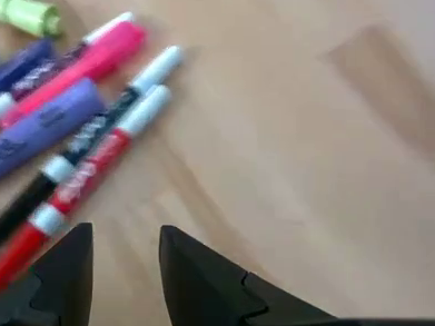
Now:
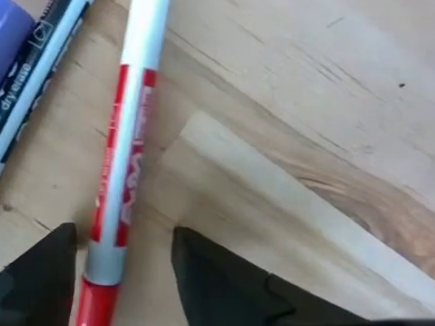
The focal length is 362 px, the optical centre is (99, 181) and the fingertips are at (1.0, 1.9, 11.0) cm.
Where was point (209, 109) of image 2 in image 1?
[178, 194]
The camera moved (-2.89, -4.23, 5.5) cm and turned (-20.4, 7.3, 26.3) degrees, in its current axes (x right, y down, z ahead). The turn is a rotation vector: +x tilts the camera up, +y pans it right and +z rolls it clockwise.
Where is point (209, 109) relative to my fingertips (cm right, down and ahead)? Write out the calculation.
Match in image 1: (178, 194)
Lens distortion: small
Corrected for the turn = (178, 194) rotated by (20.4, -7.3, -26.3) degrees = (103, 38)
Disparity in x = 103 - 209 = -106 px
Pixels from centre = 103 - 99 = 4 px
Depth = (focal length × move right - pixels from centre × move ahead) / disparity = (362 × (-2.89) - 4 × 5.5) / (-106) = (-1046.18 - 22) / (-106) = -1068.18 / (-106) = 10.1 cm
Right of the camera = (x - centre x) × depth / focal length = (209 - 99) × 10.1 / 362 = 3.1 cm
Down from the camera = (y - centre y) × depth / focal length = (109 - 181) × 10.1 / 362 = -2.0 cm
Offset = (right, down, depth) - fingertips = (3.1, -2.0, 10.1) - (1.0, 1.9, 11.0) = (2.1, -3.9, -0.9) cm
Between the fingers? no
